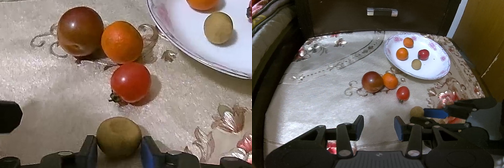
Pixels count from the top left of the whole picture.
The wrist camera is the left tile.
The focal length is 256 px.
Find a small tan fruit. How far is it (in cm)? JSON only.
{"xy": [118, 137], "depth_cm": 13.9}
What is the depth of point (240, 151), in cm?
15.5
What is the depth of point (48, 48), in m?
0.23
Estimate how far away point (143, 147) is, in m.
0.13
